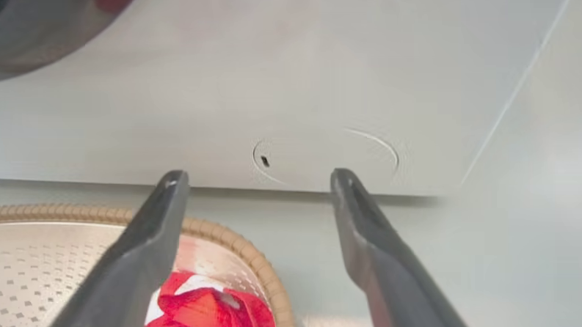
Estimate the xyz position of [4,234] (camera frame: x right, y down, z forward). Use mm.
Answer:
(-228, 56, 271)

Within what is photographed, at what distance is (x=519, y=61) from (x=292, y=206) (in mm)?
245

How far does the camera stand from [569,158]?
37.0cm

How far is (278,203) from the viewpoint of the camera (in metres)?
0.39

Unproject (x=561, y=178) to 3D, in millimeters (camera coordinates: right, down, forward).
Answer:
(264, 15, 360)

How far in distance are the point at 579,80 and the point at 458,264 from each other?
0.27m

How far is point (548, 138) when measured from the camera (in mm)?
385

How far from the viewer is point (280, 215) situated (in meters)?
0.39

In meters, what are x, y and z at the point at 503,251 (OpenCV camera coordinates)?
(0.193, 0.080, 0.333)

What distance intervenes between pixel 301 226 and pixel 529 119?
0.27 meters

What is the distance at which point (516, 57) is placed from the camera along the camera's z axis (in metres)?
0.20

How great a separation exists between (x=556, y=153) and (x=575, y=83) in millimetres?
103

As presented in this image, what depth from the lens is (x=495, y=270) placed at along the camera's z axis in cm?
32.5

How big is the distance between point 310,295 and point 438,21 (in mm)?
254

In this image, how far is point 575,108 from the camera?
0.40 m

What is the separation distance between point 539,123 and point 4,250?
20.67 inches

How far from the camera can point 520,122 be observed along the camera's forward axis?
402 mm

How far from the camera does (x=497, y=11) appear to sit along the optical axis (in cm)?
18.0
